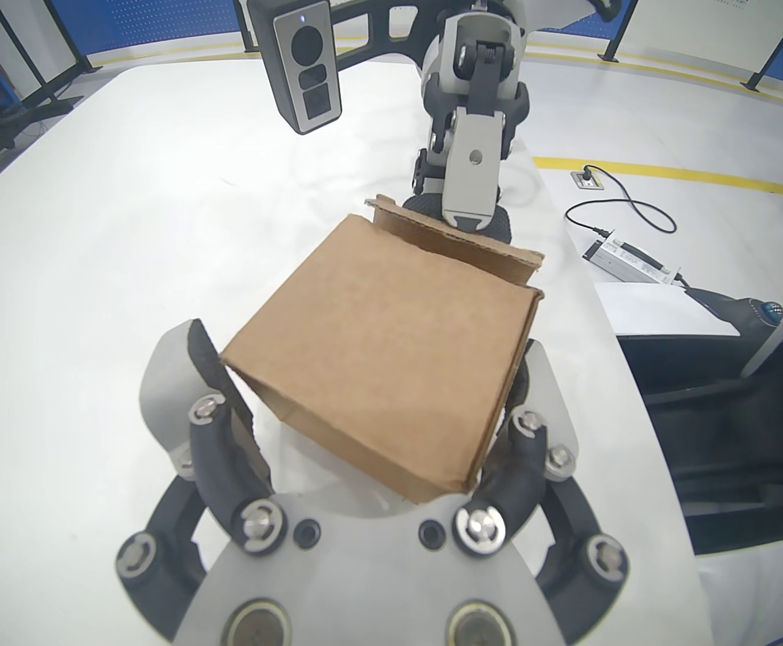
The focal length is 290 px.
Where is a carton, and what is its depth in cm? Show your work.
Position in the image: (391, 331)
Opposite edges: (267, 300), (509, 389)
Span in pixels = sqrt((509 - 267)^2 + (389 - 300)^2) = 258 px
Physical span: about 8.9 cm
Depth = focal length * physical span / span in pixels = 290 * 8.9 / 258 = 10.0 cm
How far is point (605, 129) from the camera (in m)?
1.524
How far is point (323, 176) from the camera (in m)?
0.276
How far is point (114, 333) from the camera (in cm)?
18.3
